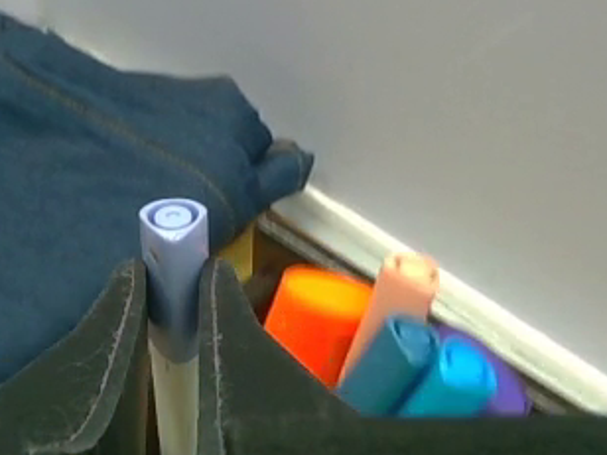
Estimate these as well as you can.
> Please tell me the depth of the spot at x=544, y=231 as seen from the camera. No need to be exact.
Close to 37 cm.
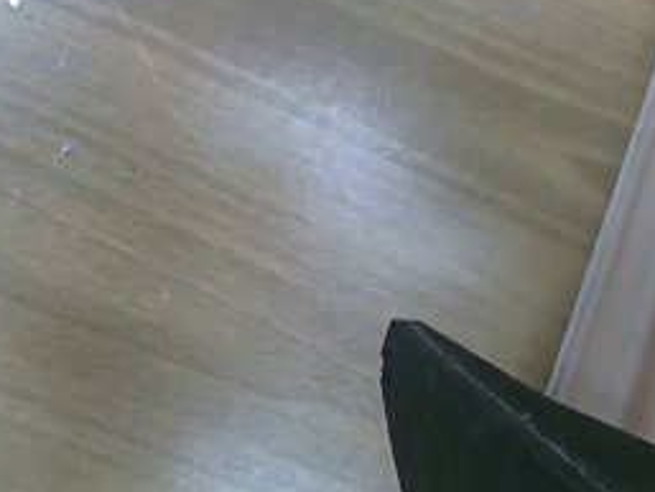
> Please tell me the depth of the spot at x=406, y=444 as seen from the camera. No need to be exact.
Close to 14 cm.
